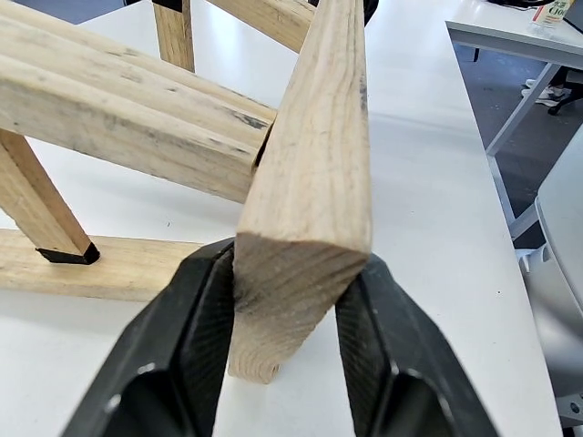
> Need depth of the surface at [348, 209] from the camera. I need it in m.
Approx. 0.063 m.
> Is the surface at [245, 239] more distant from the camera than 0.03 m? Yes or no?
Yes.
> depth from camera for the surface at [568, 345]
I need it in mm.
Approx. 190 mm.
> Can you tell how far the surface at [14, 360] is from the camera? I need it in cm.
Approx. 15.4 cm.
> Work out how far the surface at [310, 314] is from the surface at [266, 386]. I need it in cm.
Approx. 9.9 cm.
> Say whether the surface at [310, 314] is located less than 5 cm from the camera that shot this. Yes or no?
No.
